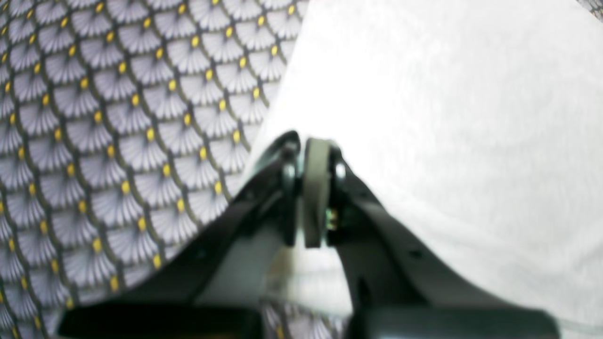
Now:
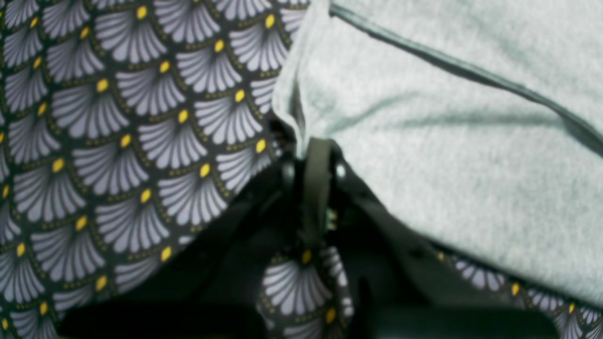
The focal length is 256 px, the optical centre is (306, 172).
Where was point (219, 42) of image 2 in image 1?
[203, 152]
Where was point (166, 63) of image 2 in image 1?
[166, 168]
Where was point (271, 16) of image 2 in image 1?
[238, 132]
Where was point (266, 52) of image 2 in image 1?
[235, 158]
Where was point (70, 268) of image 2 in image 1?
hidden
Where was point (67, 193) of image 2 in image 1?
[103, 260]
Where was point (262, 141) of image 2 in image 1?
hidden
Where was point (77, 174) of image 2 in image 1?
[109, 247]
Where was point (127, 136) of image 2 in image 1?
[142, 220]
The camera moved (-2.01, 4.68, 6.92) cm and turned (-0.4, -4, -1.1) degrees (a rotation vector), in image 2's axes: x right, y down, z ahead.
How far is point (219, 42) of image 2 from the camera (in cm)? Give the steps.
Same point in image 1: (203, 152)
Lens distortion: small
Without the rotation = (203, 152) rotated by (0.4, 4, 1.1) degrees = (224, 149)
Shift in y = 149 - 42 = 107 px
Pixels from centre = 149 - 172 = -23 px
Depth = (focal length * move down - pixels from centre * move ahead) / shift = (256 * 4.68 - (-23) * 6.92) / 107 = (1198.08 - (-159.16)) / 107 = 1357.24 / 107 = 12.7 cm
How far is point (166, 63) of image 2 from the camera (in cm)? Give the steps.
Same point in image 1: (166, 168)
Lens distortion: small
Without the rotation = (166, 168) rotated by (0.4, 4, 1.1) degrees = (188, 164)
Shift in y = 164 - 63 = 101 px
Pixels from centre = 164 - 172 = -8 px
Depth = (focal length * move down - pixels from centre * move ahead) / shift = (256 * 4.68 - (-8) * 6.92) / 101 = (1198.08 - (-55.36)) / 101 = 1253.44 / 101 = 12.4 cm
